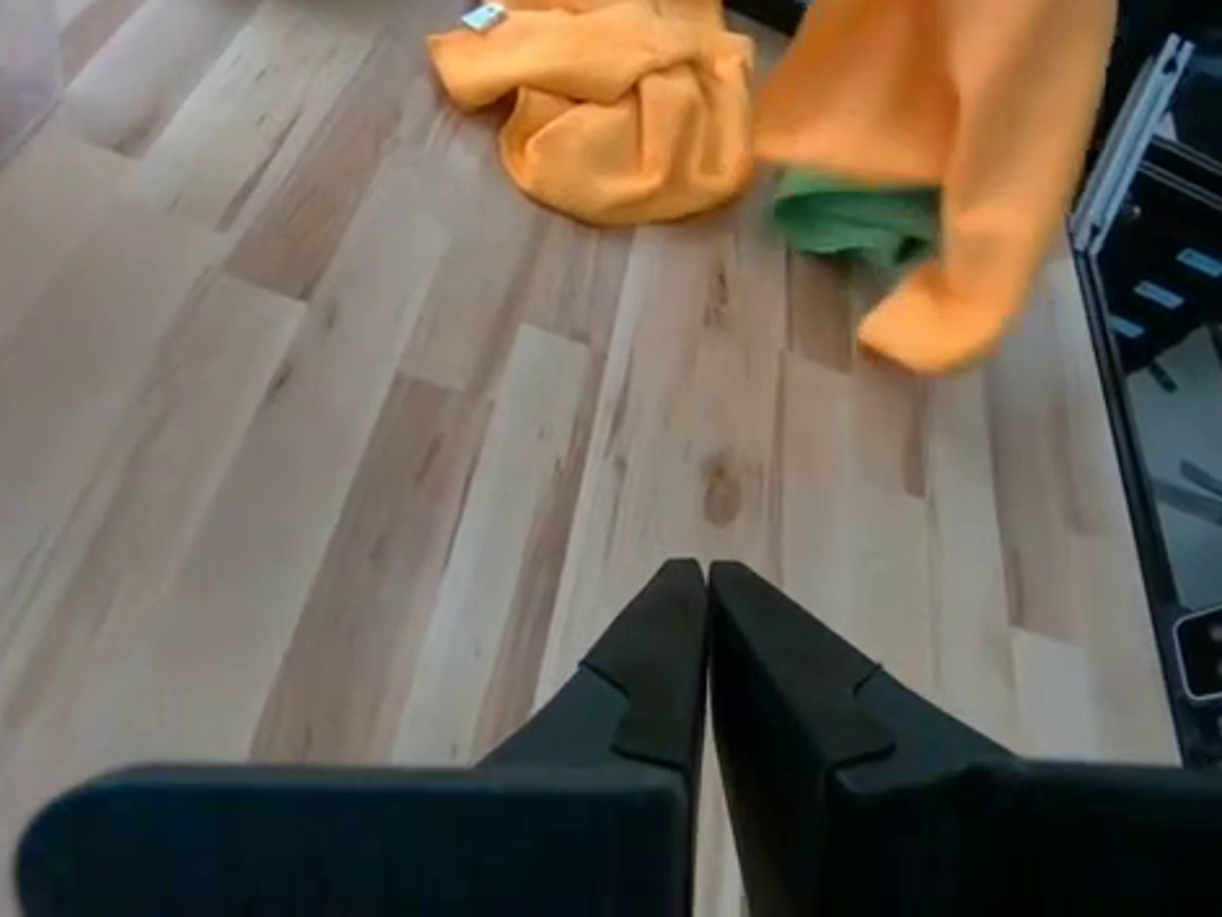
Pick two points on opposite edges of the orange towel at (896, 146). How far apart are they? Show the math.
True size: about 15.4 cm
Opposite edges: (759, 111), (1070, 192)
Size in pixels = sqrt((1070 - 759)^2 + (192 - 111)^2) = 321 px
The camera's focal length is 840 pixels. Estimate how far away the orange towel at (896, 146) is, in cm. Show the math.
Distance = focal length * true size / size in pixels = 840 * 15.4 / 321 = 40.3 cm
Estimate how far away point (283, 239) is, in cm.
36.9
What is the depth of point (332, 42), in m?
0.441
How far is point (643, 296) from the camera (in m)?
0.429
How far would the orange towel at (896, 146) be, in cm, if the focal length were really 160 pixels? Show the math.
Distance = focal length * true size / size in pixels = 160 * 15.4 / 321 = 7.7 cm
